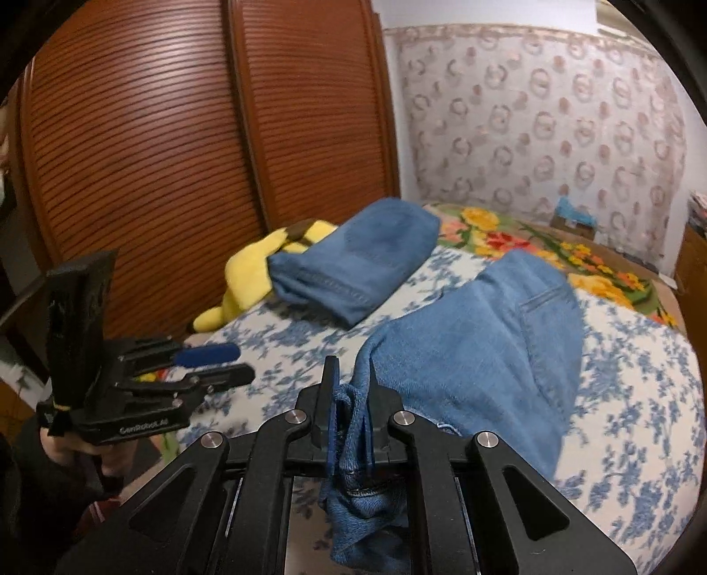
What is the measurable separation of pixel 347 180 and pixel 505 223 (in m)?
0.771

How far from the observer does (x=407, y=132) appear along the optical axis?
6.156 feet

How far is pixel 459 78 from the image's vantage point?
134.5cm

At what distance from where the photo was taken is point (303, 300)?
32.5cm

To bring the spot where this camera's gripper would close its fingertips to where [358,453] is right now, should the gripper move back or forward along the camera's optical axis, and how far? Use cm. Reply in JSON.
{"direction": "back", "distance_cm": 4.6}

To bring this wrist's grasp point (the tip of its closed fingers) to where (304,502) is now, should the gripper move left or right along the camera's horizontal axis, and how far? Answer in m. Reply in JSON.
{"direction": "left", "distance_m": 0.032}

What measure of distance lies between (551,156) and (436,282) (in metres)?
1.765

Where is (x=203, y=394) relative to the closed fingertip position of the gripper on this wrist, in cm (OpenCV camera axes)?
(-9.4, 3.0, 2.2)

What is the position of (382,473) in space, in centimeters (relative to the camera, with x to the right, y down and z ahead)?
(1.0, 5.1, 6.5)

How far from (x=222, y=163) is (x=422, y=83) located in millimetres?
1736

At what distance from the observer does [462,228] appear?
1094 millimetres

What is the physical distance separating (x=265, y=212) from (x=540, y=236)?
3.765 ft

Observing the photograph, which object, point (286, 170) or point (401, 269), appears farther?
point (286, 170)

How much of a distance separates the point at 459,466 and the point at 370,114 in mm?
1255

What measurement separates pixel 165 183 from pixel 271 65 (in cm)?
49.7

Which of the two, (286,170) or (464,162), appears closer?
(286,170)

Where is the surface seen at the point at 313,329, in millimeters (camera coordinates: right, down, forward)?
(-38, 43, 319)

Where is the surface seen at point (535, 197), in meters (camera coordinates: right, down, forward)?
(1.324, -0.663, 1.484)

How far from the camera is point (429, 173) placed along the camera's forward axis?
196.2cm

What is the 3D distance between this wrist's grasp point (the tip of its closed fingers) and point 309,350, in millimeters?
171

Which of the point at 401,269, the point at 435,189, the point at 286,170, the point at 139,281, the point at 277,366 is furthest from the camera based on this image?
the point at 435,189

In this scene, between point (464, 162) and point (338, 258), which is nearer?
point (338, 258)

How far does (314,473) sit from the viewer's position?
65 mm

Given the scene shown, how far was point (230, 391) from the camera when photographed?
0.256m

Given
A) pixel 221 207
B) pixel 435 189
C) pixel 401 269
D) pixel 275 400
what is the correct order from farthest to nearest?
pixel 435 189 > pixel 221 207 > pixel 401 269 > pixel 275 400

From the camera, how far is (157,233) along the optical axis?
0.609m

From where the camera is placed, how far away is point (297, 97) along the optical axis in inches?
28.82
